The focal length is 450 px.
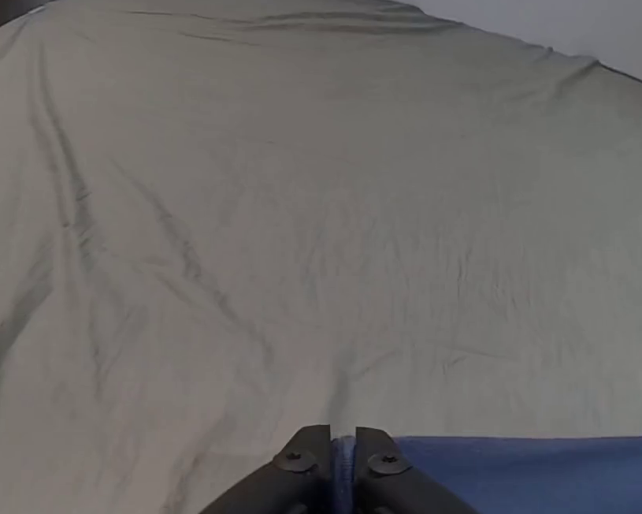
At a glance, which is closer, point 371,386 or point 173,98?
point 371,386

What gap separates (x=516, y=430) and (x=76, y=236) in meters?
0.371

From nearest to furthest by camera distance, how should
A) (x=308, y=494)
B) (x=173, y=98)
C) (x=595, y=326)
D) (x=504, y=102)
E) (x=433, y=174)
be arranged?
(x=308, y=494) < (x=595, y=326) < (x=433, y=174) < (x=173, y=98) < (x=504, y=102)

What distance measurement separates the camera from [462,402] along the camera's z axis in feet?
0.922

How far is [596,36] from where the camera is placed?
1.002 meters

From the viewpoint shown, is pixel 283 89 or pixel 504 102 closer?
pixel 283 89

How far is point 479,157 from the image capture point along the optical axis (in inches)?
20.46

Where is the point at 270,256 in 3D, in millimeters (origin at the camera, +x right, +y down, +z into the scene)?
(-41, 0, 359)

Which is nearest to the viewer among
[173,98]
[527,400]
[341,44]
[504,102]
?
[527,400]

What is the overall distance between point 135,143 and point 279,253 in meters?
0.229

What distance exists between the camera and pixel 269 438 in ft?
0.824

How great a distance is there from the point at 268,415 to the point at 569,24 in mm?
1264

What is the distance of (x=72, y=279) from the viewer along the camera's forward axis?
31.6cm

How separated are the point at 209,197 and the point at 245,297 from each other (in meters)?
0.124

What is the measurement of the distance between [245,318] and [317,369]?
64 millimetres

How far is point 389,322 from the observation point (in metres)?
0.325

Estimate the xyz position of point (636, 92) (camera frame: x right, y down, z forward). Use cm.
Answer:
(80.3, -41.5, 90.6)

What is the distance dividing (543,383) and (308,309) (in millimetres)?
182

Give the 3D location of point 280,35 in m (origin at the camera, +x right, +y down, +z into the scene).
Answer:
(-0.080, -0.414, 0.772)

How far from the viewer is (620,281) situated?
383 mm

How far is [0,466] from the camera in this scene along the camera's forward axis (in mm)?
207

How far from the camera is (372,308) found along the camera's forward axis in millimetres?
331
